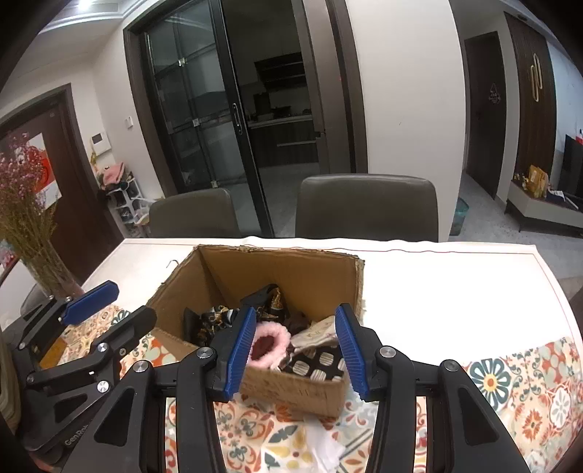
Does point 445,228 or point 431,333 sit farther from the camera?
point 445,228
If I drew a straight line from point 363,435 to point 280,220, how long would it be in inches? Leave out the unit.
77
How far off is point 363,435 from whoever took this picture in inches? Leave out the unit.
8
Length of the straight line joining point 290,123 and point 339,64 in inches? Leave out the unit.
80
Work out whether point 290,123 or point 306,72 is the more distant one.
point 290,123
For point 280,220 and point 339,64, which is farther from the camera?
point 280,220
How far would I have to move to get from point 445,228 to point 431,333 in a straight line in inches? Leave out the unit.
50
